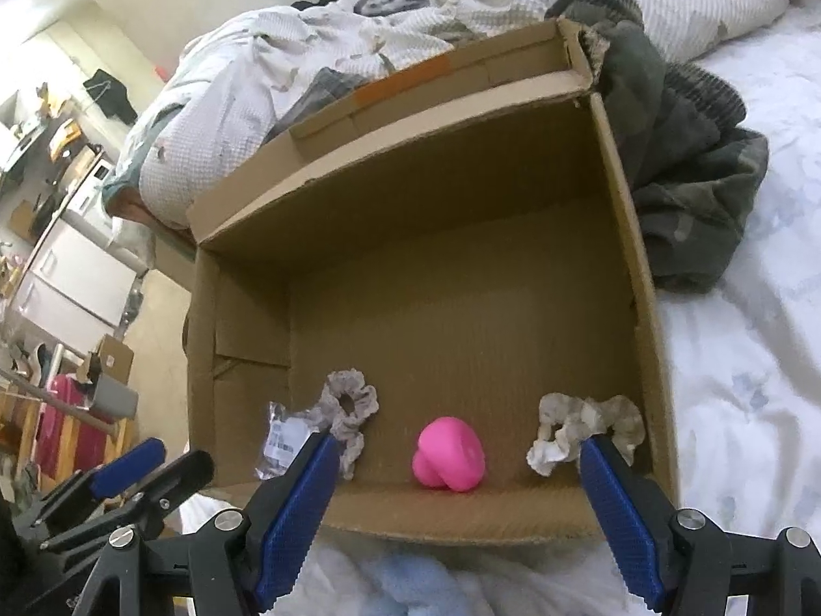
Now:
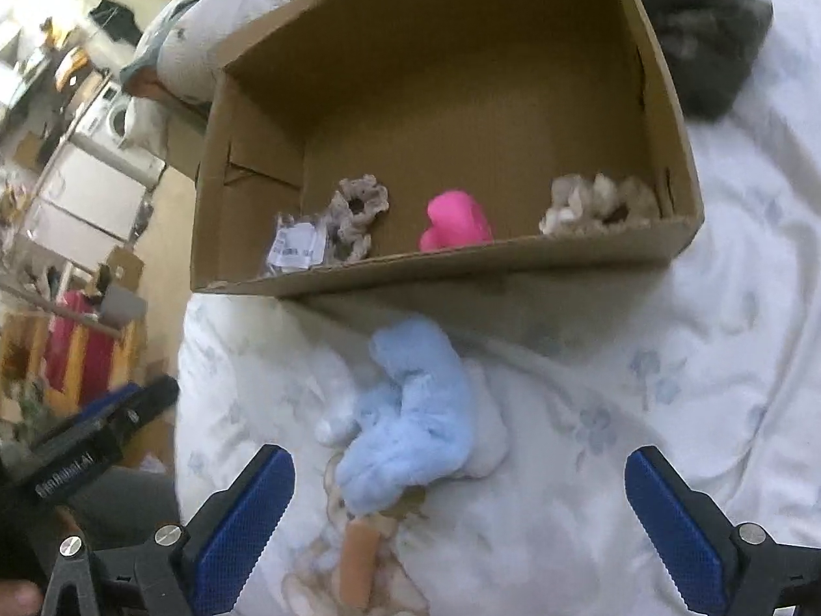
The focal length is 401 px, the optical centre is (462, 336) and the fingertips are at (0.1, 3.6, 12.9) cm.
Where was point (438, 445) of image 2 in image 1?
out of view
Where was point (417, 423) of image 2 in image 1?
out of view
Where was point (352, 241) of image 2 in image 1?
[345, 439]
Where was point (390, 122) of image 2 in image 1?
[374, 307]
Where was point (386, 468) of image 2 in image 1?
out of view
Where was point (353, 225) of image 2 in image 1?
[345, 425]
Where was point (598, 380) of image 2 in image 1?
[582, 584]
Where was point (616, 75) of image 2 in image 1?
[607, 268]
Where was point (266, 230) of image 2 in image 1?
[259, 418]
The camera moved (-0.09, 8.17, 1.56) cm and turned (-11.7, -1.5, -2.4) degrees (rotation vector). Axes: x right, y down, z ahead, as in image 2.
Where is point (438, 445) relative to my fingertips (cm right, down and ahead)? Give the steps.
Same point in image 1: out of view, so can't triangulate
Estimated depth ≈ 17.1 cm
Right of the camera ≈ -1.1 cm
Down from the camera ≈ 4.8 cm
From the fingertips = (right, down, depth) - fingertips = (-1.1, 4.8, 17.1) - (0.1, 3.6, 12.9) = (-1.2, 1.2, 4.2) cm
Between the fingers? no
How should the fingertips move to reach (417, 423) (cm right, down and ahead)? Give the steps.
Same point in image 1: out of view, so can't triangulate
Estimated depth ≈ 17.5 cm
Right of the camera = (x - centre x) · depth / focal length = (417 - 462) · 17.5 / 401 = -2.0 cm
Down from the camera = (y - centre y) · depth / focal length = (423 - 336) · 17.5 / 401 = 3.8 cm
From the fingertips = (right, down, depth) - fingertips = (-2.0, 3.8, 17.5) - (0.1, 3.6, 12.9) = (-2.1, 0.2, 4.6) cm
Between the fingers? no
